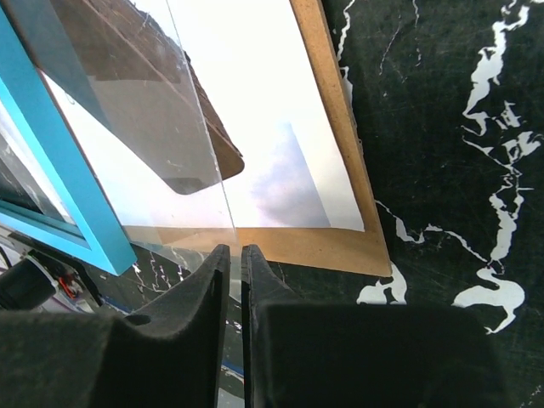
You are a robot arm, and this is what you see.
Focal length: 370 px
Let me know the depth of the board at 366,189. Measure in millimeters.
132
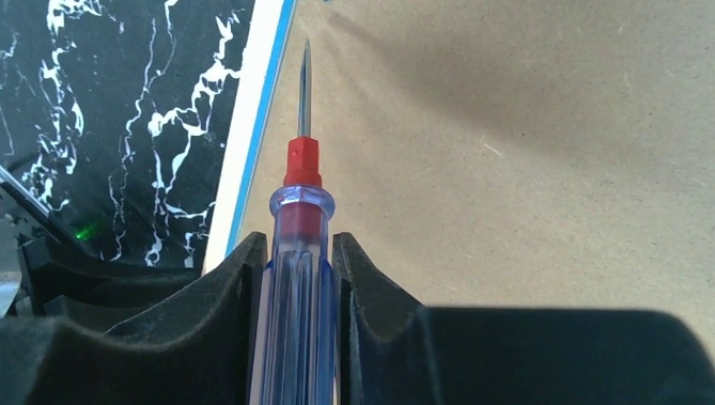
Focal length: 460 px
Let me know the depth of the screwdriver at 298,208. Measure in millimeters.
140
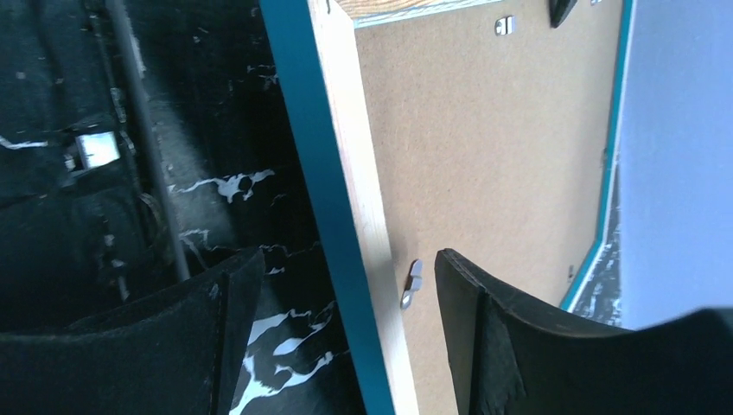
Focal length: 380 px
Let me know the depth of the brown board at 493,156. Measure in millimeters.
212
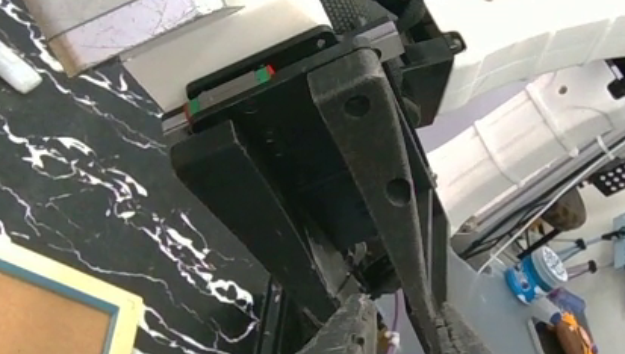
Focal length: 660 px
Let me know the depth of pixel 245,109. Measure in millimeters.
206
